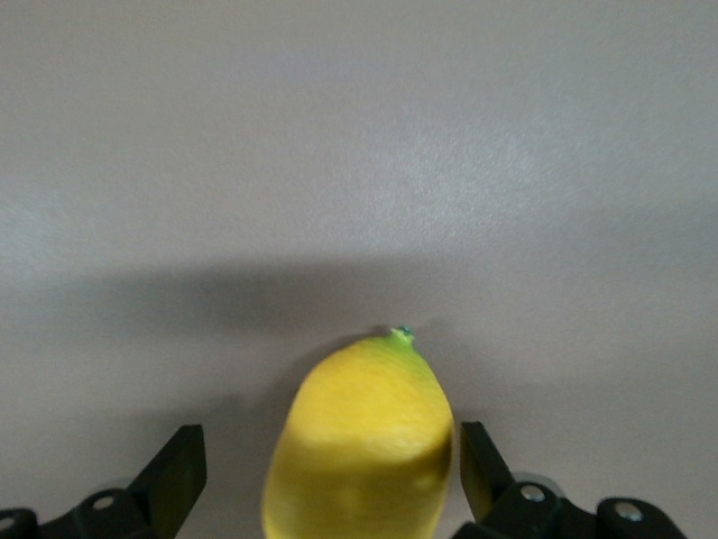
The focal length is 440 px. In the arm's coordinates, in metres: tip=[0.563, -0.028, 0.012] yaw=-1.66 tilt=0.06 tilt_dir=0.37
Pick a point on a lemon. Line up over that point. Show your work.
Lemon: at (359, 439)
Where the gripper would land: (333, 429)
Offset right in the image ~ 0.011 m
Offset up in the image ~ 0.010 m (as if seen from straight overhead; perspective puts the point's pixel below the landing spot)
Image right, in the arm's axes = (cos(yaw), sin(yaw)) = (cos(-1.66), sin(-1.66)) = (-0.089, -0.996)
Image up, in the arm's axes = (-sin(yaw), cos(yaw)) = (0.996, -0.089)
Move = offset right * image right + offset up * image up = 0.011 * (-0.089, -0.996) + 0.010 * (0.996, -0.089) = (0.009, -0.012) m
Goal = tip + move = (0.563, -0.028) + (0.009, -0.012) = (0.572, -0.040) m
Length of the move = sqrt(0.009**2 + (-0.012)**2) = 0.015 m
Lined up already (within 0.02 m)? 0.015 < 0.02, so yes
